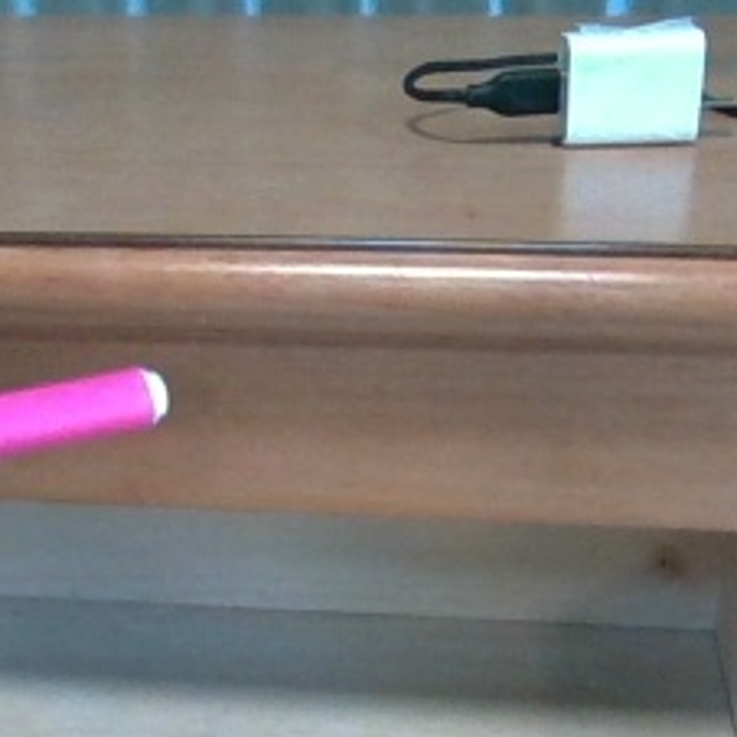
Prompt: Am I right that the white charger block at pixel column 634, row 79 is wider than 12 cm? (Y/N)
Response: N

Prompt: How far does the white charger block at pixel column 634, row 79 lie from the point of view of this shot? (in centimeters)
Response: 45.1 cm

